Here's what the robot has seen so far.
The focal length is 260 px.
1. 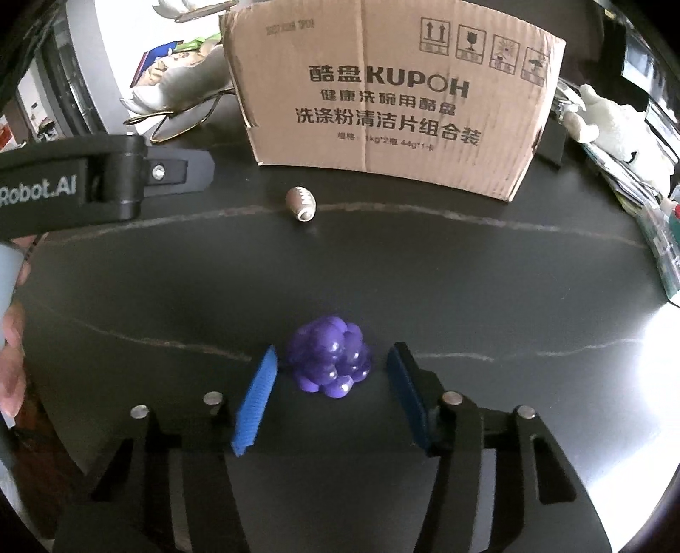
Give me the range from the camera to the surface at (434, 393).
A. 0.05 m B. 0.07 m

B. 0.07 m

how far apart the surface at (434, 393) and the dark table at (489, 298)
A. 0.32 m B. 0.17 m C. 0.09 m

C. 0.09 m

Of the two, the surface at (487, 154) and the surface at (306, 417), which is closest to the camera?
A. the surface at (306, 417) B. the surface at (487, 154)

A. the surface at (306, 417)

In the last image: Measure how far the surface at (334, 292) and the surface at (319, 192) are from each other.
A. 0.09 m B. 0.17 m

A. 0.09 m

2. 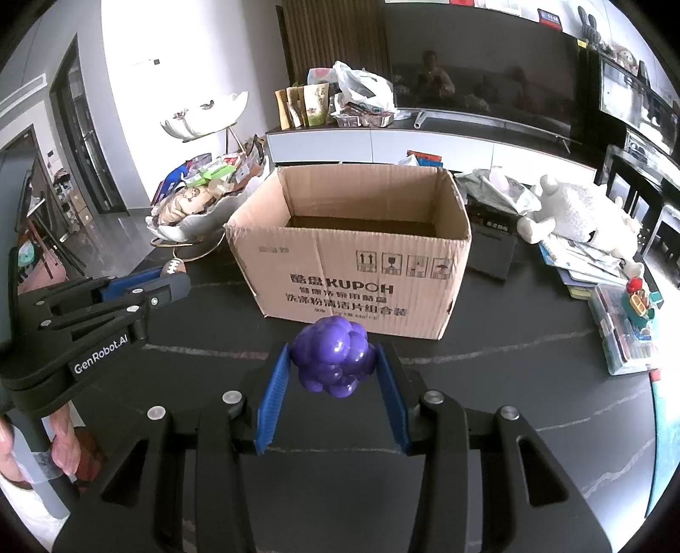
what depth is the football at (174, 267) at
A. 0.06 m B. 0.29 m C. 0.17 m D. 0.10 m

C. 0.17 m

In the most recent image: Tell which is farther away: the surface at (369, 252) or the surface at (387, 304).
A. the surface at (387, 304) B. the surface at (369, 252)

A. the surface at (387, 304)

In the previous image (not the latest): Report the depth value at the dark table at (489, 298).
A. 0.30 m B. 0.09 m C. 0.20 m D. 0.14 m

D. 0.14 m

